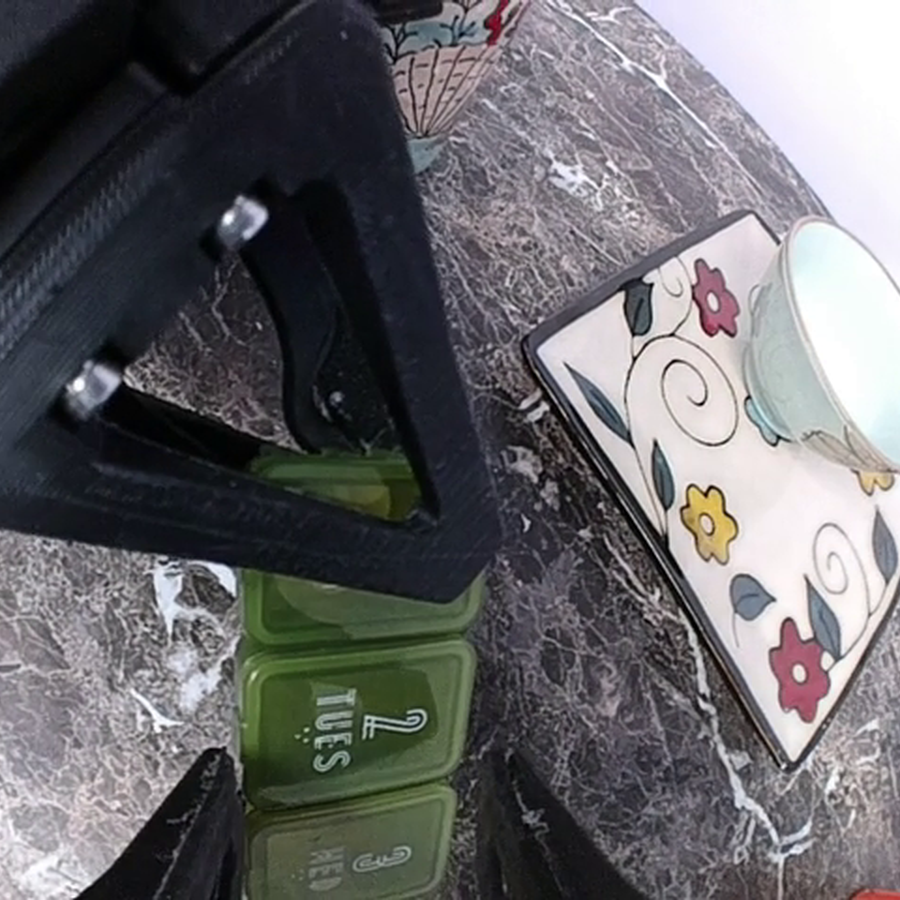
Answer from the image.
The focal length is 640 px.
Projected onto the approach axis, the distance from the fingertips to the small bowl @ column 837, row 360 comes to 18cm.
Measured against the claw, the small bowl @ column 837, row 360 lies right.
